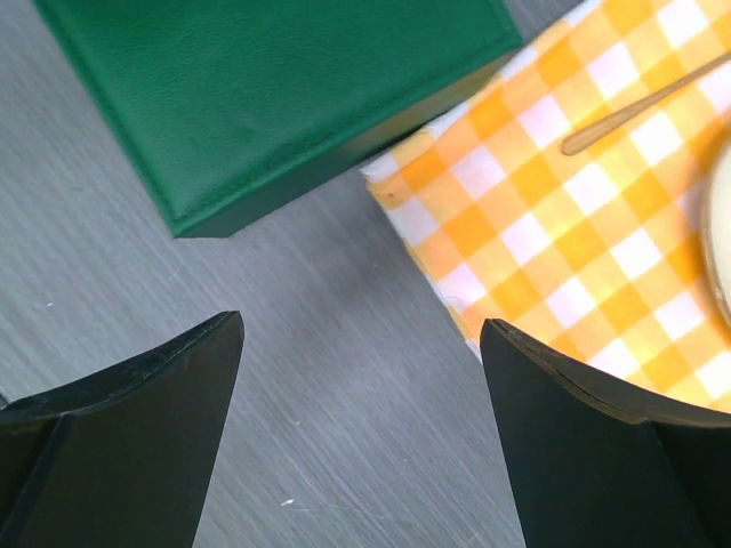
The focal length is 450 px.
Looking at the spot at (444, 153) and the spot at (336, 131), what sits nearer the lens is the spot at (336, 131).
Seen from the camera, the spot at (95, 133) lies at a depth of 10 inches.
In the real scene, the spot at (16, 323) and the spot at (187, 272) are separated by 4 inches, point to point.
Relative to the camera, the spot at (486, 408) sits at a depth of 11 inches.
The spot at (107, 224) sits 11 inches from the camera.
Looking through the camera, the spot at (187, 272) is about 11 inches away.
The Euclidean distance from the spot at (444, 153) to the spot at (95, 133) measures 8 inches.
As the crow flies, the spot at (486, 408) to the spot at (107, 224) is 10 inches.
